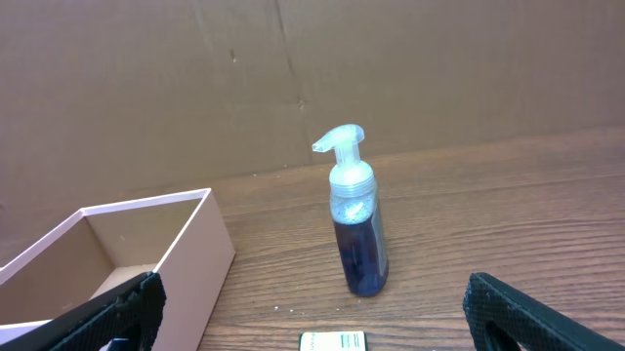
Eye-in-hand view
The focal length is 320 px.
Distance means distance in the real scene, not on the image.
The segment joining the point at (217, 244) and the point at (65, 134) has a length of 55.5 centimeters.
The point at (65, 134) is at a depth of 69.1 centimeters.
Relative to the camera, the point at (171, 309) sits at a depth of 27.4 centimeters.
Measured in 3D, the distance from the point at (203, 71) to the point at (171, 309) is 44.2 centimeters.
